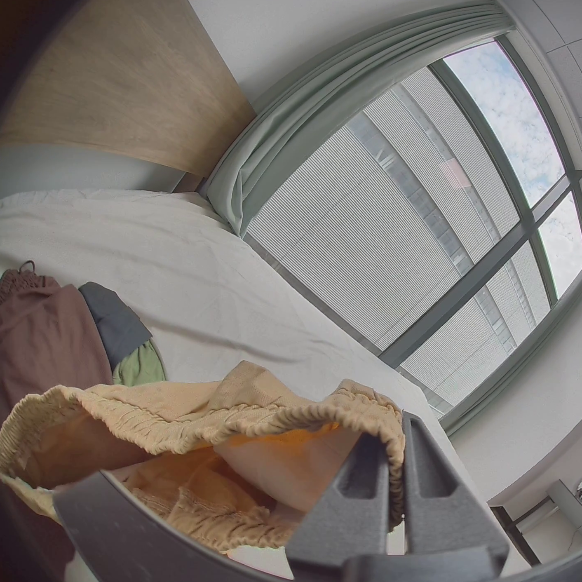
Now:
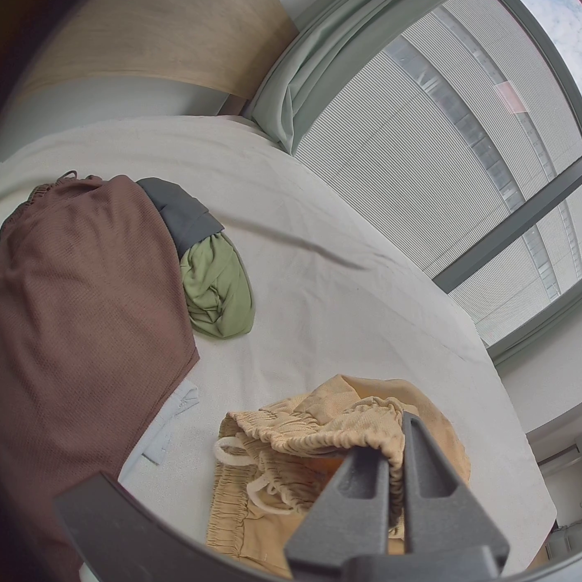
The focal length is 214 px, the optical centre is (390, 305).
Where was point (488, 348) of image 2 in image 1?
[444, 415]
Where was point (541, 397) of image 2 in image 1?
[504, 457]
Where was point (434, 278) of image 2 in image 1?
[385, 350]
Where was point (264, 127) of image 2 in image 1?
[215, 206]
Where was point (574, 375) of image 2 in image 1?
[534, 430]
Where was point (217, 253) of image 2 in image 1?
[142, 366]
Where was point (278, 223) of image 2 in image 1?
[207, 322]
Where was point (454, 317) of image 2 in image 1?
[400, 394]
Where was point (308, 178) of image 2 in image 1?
[253, 262]
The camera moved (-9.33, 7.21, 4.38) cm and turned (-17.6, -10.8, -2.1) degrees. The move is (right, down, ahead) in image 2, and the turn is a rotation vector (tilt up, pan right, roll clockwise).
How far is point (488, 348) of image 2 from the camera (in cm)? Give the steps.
Same point in image 1: (444, 415)
Lens distortion: too large to triangulate
Depth by eye: about 198.6 cm
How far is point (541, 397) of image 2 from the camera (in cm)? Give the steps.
Same point in image 1: (504, 457)
Lens distortion: too large to triangulate
Depth by eye: about 158.6 cm
